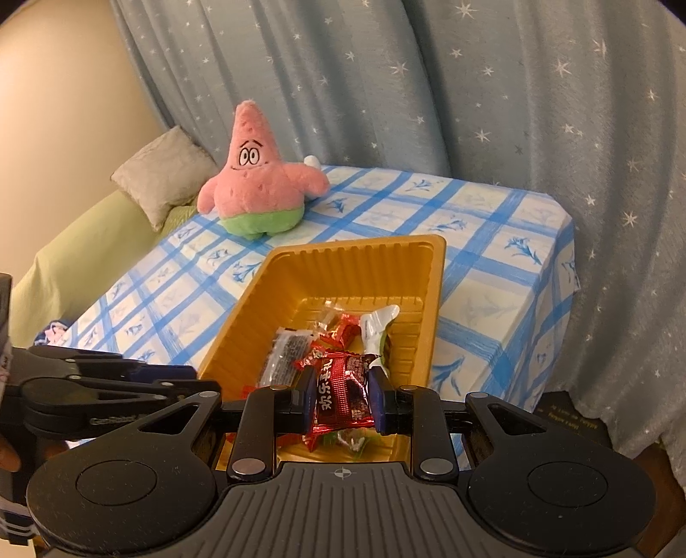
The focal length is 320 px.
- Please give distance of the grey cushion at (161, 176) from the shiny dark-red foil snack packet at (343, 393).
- 1.487 metres.
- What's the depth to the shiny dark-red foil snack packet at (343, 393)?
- 0.137 metres.
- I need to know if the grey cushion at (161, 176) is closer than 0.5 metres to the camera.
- No.
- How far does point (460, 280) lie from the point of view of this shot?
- 0.364 metres.
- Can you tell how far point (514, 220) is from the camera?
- 0.416 metres.
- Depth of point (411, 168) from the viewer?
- 0.619 metres.
